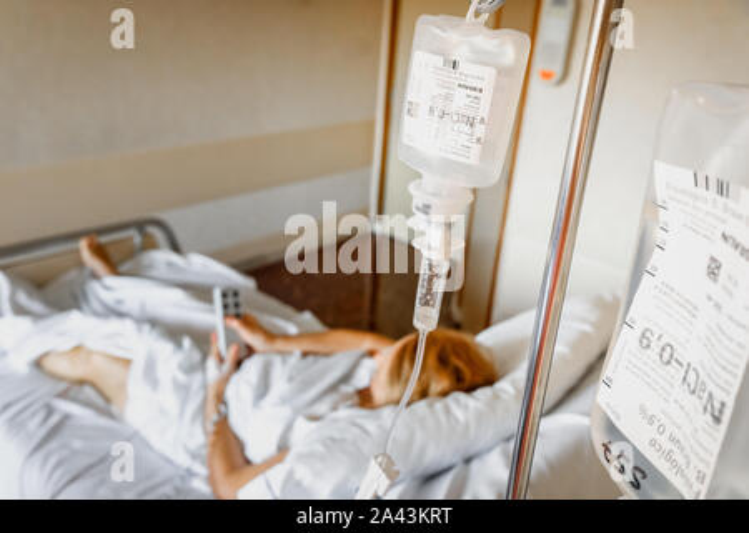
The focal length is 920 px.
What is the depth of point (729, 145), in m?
0.845
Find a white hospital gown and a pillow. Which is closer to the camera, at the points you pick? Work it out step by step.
White hospital gown: pixel (248, 398), depth ≈ 191.0 cm
Pillow: pixel (440, 417), depth ≈ 161.4 cm
Comparison: 161.4 < 191.0
Answer: pillow
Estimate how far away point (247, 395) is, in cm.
191.4
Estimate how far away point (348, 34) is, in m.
2.031
